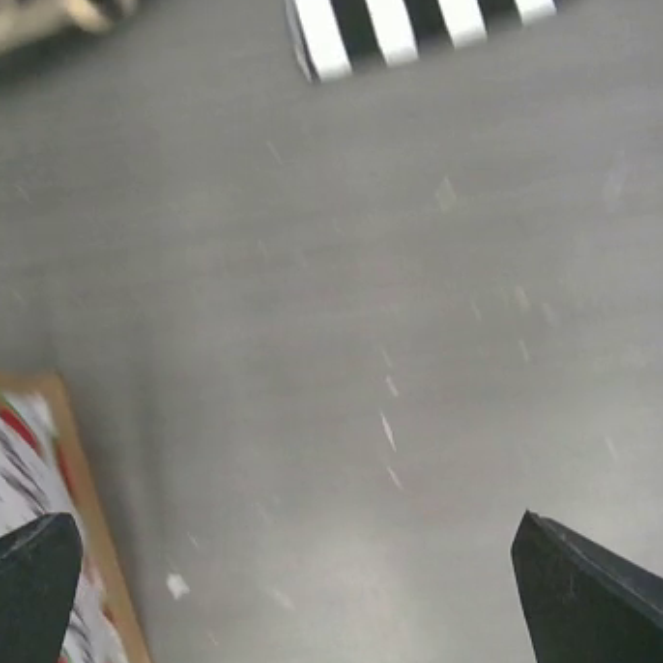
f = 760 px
Operator: Along the gripper's pointing direction, would the striped cloth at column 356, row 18 lie beyond a 54 cm advance?
Robot: no
Operator: Does the striped cloth lie left or right of the jaws?
Robot: right
